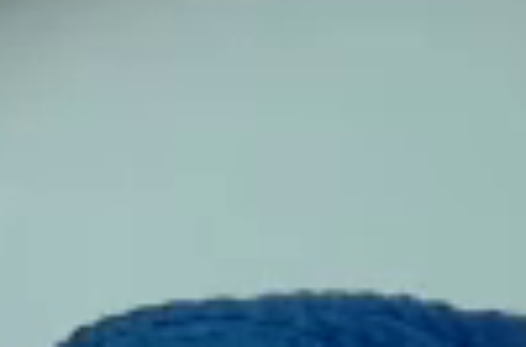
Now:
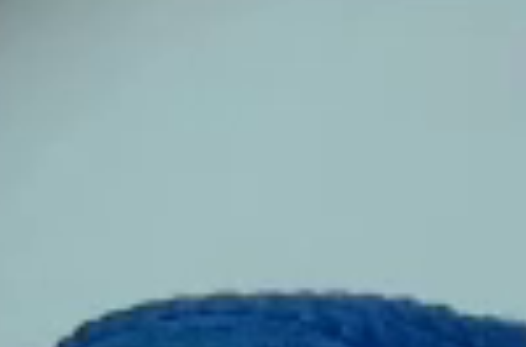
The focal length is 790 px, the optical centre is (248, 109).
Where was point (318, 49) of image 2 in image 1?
[151, 150]
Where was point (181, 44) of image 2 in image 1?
[17, 142]
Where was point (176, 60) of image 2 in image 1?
[11, 157]
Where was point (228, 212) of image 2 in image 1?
[59, 307]
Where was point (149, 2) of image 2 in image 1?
out of view
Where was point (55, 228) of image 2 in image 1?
out of view
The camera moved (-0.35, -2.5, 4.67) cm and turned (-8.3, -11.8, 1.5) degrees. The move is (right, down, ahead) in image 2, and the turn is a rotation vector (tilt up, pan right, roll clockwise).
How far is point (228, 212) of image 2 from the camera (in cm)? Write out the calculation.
Same point in image 1: (59, 307)
Lens distortion: too large to triangulate
Depth ≈ 118.6 cm
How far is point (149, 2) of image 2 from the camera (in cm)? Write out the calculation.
Same point in image 1: out of view, so can't triangulate
Depth ≈ 162.3 cm
